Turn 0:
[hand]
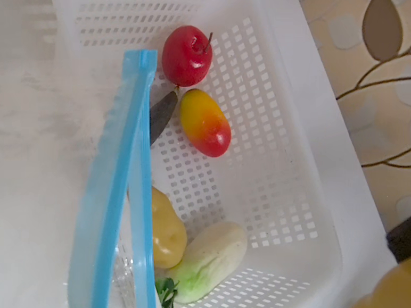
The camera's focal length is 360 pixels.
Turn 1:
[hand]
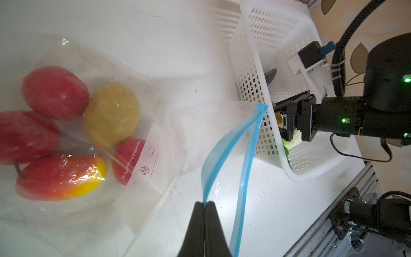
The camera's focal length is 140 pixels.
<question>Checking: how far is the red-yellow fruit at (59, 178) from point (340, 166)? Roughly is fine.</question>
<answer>73 cm</answer>
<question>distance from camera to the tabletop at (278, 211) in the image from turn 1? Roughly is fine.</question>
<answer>34 cm</answer>
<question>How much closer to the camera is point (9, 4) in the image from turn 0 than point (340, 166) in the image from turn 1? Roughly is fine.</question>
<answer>15 cm</answer>
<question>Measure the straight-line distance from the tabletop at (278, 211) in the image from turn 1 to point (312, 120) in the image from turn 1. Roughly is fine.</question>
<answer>22 cm</answer>
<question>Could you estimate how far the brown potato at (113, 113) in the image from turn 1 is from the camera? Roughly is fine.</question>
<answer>19 cm</answer>
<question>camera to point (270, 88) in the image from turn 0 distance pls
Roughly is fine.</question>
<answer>45 cm</answer>
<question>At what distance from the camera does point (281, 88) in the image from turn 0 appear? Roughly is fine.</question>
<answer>45 cm</answer>
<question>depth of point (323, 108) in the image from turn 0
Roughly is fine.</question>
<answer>72 cm</answer>
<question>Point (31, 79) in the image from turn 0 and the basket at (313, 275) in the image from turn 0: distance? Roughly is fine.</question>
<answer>36 cm</answer>
